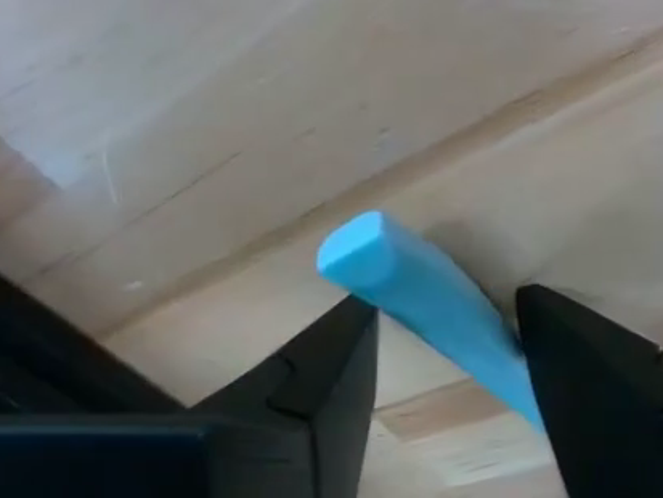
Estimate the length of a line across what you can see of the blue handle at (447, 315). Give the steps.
Real size ≈ 1.4 cm
Edges: (427, 345), (473, 281)
Apparent size = √((473 − 427)² + (345 − 281)²) = 79 px
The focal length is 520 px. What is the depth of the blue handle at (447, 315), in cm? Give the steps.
Depth = focal length × real size ÷ apparent size = 520 × 1.4 ÷ 79 = 9.2 cm
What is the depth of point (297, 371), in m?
0.069
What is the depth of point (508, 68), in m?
0.080
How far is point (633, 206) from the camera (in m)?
0.094
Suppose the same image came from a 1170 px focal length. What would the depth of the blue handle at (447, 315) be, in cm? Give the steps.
Depth = focal length × real size ÷ apparent size = 1170 × 1.4 ÷ 79 = 20.7 cm
